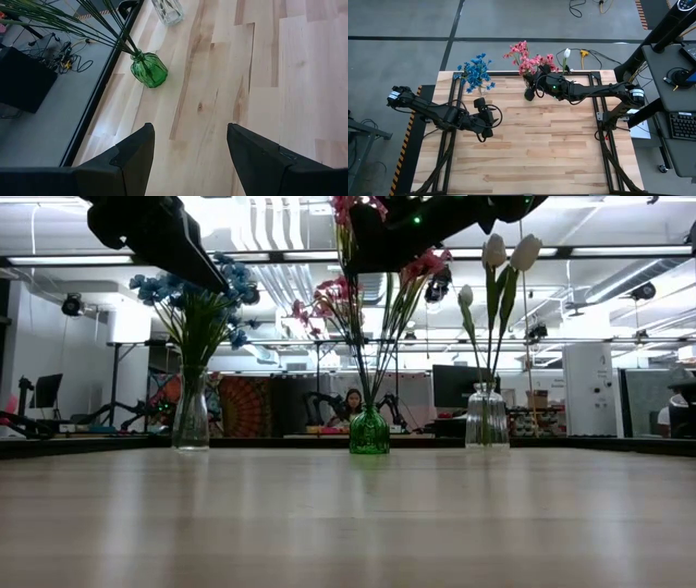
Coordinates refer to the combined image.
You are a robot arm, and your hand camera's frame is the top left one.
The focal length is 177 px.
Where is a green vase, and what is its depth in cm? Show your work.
Position in the image: (148, 69)
Opposite edges: (135, 52), (160, 84)
Apparent size = √((160 − 135)² + (84 − 52)²) = 41 px
Physical size ≈ 8.7 cm
Distance from the camera = focal length × physical size ÷ apparent size = 177 × 8.7 ÷ 41 = 37.6 cm
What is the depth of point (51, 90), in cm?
232.5
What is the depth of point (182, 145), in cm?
31.1
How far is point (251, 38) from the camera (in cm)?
35.2
